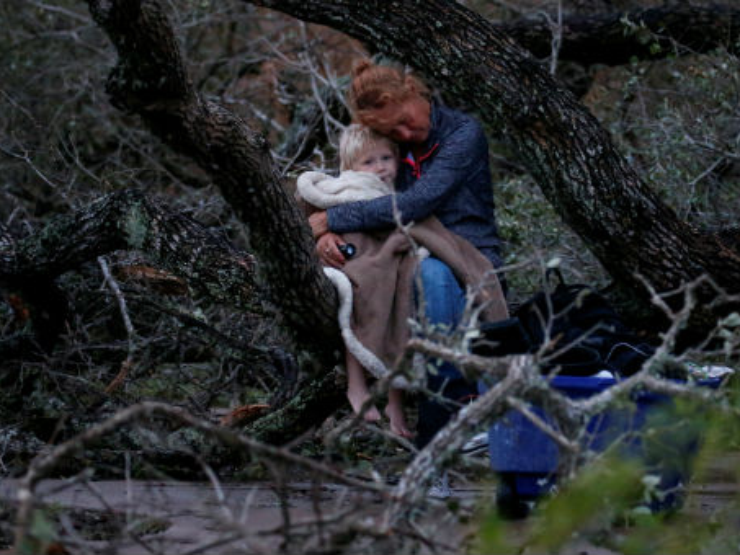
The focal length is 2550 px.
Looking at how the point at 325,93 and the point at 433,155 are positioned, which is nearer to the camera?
the point at 433,155

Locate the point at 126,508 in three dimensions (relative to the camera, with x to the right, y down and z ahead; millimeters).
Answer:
(-523, 497, 5483)

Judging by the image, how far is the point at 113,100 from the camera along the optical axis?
23.7ft

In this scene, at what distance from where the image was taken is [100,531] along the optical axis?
25.8 ft

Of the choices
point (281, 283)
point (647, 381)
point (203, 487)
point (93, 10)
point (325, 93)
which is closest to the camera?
point (647, 381)

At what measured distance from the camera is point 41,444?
10351mm

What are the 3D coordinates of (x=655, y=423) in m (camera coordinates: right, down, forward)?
(0.63, 0.32, 5.65)

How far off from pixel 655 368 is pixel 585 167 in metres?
3.44

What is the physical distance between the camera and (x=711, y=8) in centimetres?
1454

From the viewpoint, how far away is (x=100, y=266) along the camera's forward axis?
11.3m

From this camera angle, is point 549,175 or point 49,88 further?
point 49,88

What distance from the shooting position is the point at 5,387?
12.0 meters

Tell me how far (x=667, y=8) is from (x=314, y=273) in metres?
6.56

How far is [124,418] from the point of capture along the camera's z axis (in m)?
5.06

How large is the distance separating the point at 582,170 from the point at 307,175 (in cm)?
111

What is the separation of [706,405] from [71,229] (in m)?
4.64

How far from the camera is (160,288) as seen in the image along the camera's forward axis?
10.5 m

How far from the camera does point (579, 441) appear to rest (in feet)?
18.4

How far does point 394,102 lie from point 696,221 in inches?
161

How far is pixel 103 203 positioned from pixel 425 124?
1.28m

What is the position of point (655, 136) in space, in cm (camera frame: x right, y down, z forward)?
(154, -76, 1375)

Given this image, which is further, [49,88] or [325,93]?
[49,88]

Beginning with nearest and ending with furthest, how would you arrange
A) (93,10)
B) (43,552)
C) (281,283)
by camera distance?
1. (43,552)
2. (93,10)
3. (281,283)
